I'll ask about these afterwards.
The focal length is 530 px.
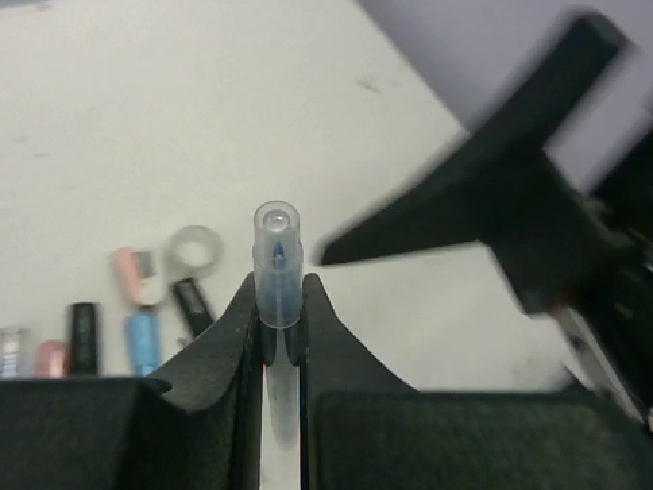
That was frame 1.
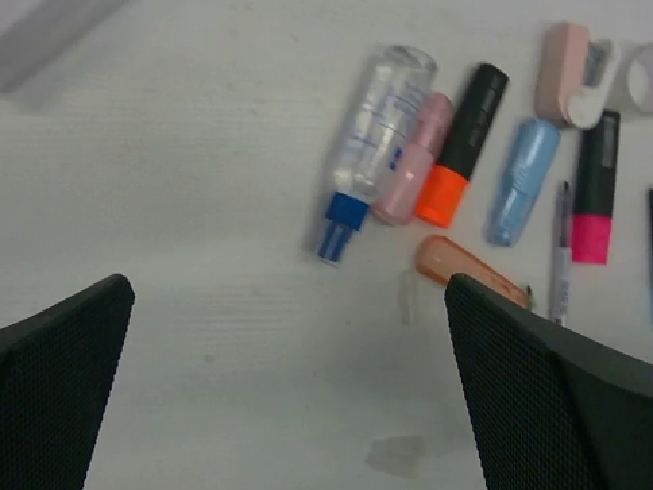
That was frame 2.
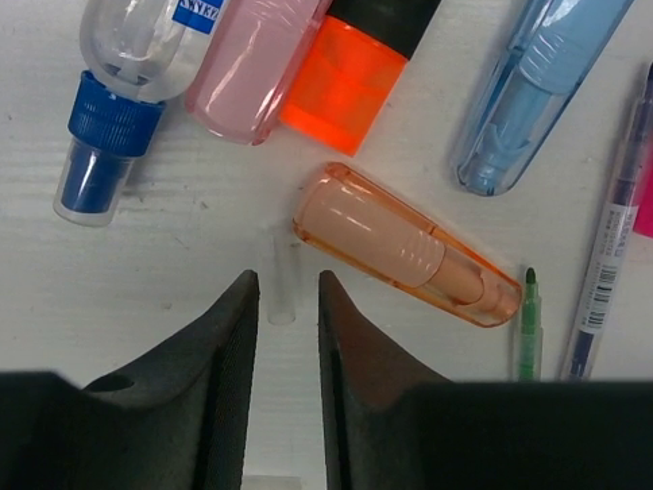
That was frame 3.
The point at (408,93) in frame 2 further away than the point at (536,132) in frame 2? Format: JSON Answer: {"value": false}
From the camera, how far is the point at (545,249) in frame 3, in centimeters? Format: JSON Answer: {"value_cm": 18.6}
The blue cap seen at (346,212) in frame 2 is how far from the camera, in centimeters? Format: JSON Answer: {"value_cm": 29.4}
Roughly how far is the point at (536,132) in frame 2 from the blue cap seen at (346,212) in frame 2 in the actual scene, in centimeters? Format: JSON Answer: {"value_cm": 14.1}
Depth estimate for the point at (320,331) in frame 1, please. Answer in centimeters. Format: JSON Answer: {"value_cm": 10.3}
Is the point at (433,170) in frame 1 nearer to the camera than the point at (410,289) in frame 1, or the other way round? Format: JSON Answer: {"value": "point at (433,170) in frame 1"}
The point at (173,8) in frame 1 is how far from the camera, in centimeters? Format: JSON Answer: {"value_cm": 67.8}
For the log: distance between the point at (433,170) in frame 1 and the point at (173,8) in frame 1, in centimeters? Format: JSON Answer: {"value_cm": 60.6}
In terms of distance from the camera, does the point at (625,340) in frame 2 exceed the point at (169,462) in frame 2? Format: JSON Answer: {"value": true}
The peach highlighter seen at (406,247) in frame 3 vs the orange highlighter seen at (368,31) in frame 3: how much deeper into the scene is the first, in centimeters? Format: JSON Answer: {"value_cm": 2.7}
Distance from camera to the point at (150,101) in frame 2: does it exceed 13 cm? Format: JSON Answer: {"value": true}
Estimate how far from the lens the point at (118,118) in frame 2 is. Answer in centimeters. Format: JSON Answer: {"value_cm": 27.7}
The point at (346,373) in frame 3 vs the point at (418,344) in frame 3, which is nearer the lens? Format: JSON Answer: {"value": "point at (346,373) in frame 3"}
